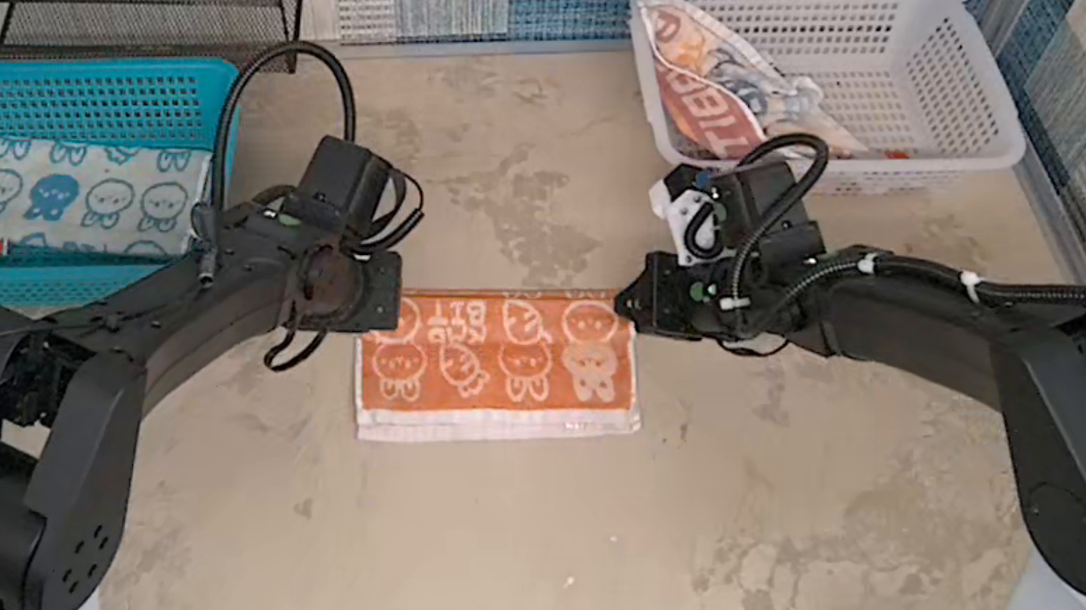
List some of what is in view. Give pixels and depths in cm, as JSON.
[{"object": "blue and cream towel", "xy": [32, 191], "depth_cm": 108.8}, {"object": "aluminium frame post", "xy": [1010, 9], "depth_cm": 120.3}]
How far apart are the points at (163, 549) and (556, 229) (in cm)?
46.9
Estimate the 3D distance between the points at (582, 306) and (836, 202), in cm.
29.8
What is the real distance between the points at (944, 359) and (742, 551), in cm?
34.1
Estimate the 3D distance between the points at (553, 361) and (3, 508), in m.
0.570
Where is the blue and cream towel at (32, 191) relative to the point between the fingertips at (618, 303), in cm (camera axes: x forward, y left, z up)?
12.2, 57.8, 9.7
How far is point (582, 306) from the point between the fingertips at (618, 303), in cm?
3.2
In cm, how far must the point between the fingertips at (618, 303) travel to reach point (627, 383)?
7.2
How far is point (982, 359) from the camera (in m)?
0.565
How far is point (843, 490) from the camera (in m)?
0.900
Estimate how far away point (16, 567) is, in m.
0.483
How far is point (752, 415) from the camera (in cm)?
94.3
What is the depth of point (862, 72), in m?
1.193
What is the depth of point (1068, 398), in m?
0.502
